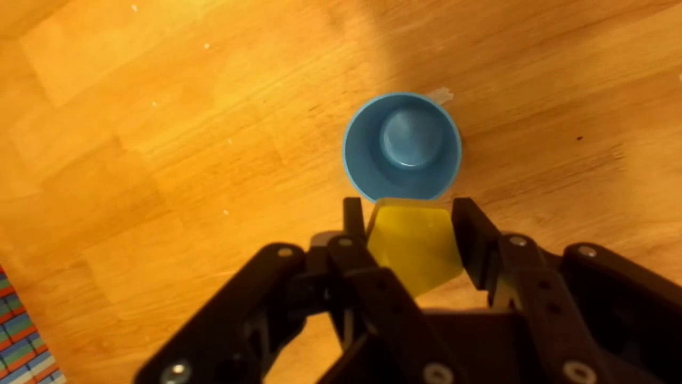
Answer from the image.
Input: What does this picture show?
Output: It shows a black gripper with a yellow object between its fingers, next to a blue cup on a wooden surface.
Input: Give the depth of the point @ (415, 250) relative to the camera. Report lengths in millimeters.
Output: 151 mm.
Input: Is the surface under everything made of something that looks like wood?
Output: Yes, it has a wood-grain look.
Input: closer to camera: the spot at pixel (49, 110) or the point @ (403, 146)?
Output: The point @ (403, 146).
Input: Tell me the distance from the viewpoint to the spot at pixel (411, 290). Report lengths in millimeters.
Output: 151 mm.
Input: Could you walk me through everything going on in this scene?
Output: A dark gripper reaches in from the bottom of the view with a yellow object between its fingers. Just beyond it, a round blue cup sits on a wooden surface with visible grain. A bit of colourful patterned material shows at the lower left edge.
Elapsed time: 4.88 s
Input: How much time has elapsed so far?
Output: 4.88 s
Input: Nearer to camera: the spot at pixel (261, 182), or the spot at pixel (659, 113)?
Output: The spot at pixel (659, 113).
